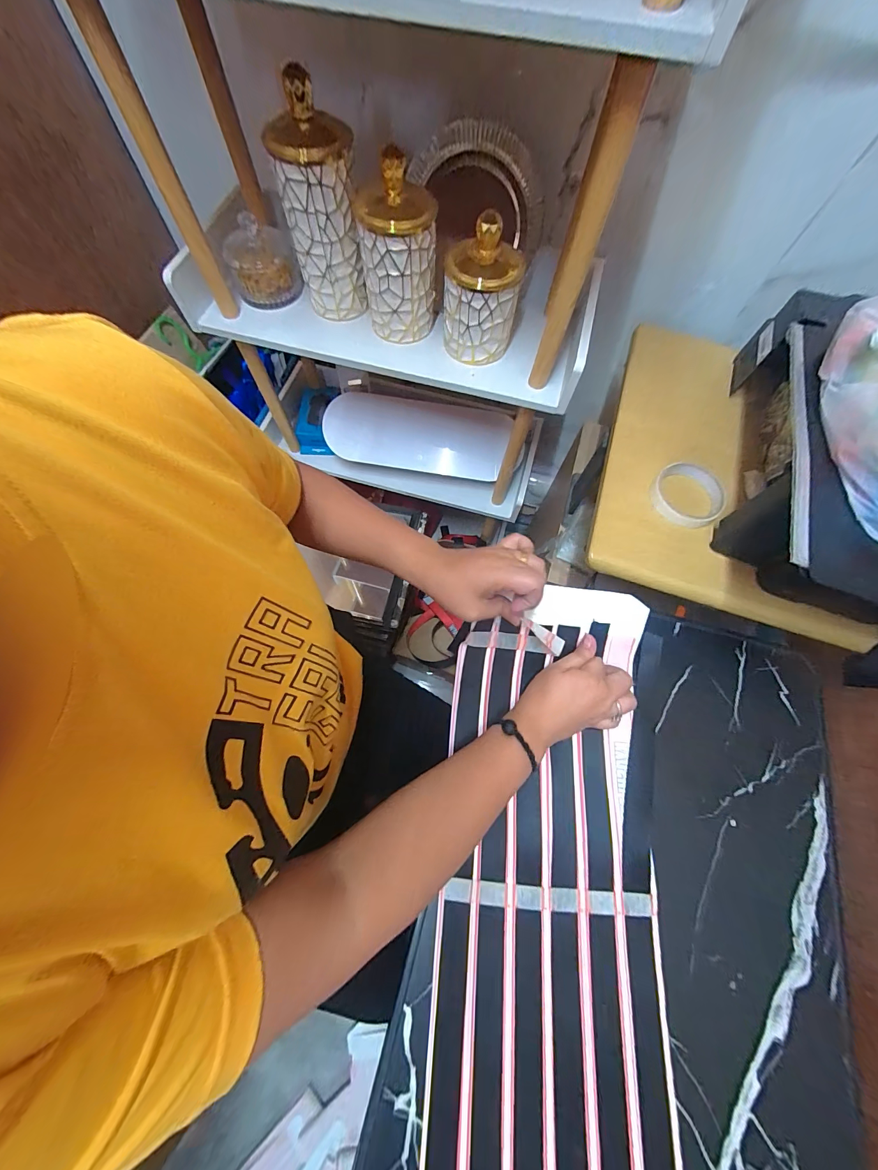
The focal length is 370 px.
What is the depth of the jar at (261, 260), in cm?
58.3
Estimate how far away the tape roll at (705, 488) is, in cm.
48.1
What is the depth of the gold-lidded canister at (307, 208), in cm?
51.5
